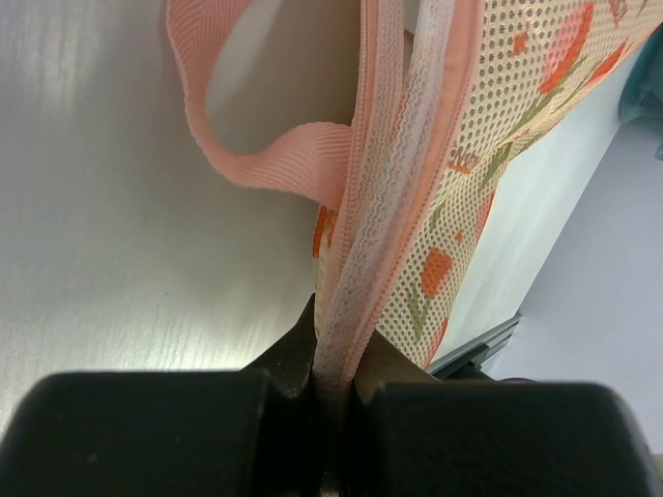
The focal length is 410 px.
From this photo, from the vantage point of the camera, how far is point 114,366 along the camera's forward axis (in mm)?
132

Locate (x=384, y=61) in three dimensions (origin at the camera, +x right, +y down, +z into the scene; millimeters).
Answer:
(11, -44, 93)

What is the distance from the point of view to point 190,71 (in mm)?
103

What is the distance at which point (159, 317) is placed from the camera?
0.136 meters

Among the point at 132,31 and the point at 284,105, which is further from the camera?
the point at 284,105

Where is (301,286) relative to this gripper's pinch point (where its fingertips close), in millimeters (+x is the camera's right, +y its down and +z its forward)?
(-15, -2, 40)

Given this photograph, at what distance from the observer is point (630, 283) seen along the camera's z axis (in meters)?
0.664

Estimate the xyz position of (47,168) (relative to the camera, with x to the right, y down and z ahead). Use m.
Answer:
(-0.067, -0.019, 0.092)

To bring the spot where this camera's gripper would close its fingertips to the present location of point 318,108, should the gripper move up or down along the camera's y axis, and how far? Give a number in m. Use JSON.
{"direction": "up", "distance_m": 0.069}

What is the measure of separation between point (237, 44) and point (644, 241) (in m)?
0.755

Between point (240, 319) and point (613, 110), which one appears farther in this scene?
point (613, 110)

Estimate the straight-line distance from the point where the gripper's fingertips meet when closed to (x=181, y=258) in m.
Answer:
0.054

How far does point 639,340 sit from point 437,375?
1.404 feet

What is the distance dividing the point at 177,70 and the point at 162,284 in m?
0.065

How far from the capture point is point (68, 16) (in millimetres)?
83

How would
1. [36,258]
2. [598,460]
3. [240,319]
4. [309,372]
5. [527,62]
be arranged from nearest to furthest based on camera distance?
[598,460] → [309,372] → [36,258] → [527,62] → [240,319]

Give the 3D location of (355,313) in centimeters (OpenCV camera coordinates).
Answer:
(0.4, 1.3, 8.2)

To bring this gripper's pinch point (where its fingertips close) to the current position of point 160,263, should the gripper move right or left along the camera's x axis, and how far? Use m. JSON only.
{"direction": "left", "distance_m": 0.054}

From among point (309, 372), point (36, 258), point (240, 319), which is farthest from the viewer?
point (240, 319)

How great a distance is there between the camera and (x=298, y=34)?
0.124 meters

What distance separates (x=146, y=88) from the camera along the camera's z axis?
3.94 inches

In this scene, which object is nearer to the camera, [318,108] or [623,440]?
[623,440]

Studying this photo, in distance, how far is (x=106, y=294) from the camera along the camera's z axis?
0.118 m

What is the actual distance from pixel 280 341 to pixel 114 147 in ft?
0.209

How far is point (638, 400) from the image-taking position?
0.661 meters

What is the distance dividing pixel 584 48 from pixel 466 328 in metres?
0.384
